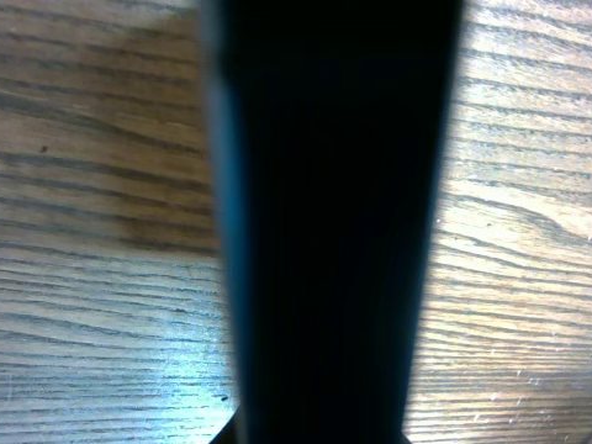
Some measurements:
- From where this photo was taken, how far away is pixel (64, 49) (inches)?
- Roughly 3.6 in.
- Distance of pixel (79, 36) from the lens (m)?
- Roughly 0.093 m.
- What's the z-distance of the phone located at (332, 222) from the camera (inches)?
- Roughly 4.8 in.
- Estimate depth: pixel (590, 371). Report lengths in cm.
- Roughly 17.2 cm.
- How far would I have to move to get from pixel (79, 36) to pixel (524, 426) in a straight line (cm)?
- Roughly 21.6 cm.
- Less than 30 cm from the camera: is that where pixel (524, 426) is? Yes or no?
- Yes.
